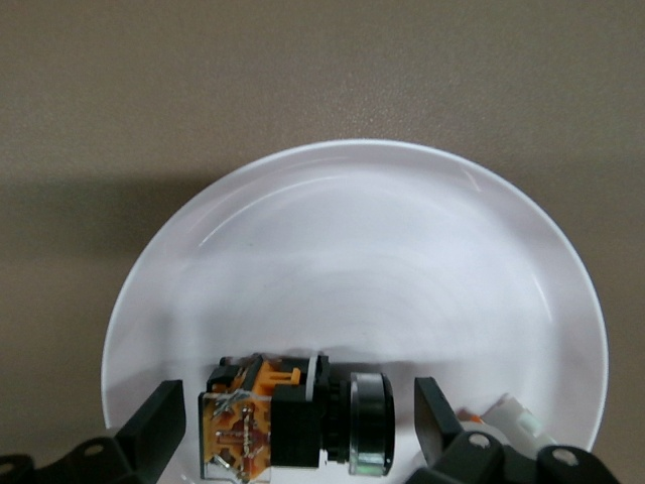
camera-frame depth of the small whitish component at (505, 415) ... 15.8 centimeters
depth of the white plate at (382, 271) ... 15.1 centimeters
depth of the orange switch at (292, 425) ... 13.0 centimeters
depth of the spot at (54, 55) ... 13.6 centimeters
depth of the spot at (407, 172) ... 14.1 centimeters
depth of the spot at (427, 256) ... 15.0 centimeters
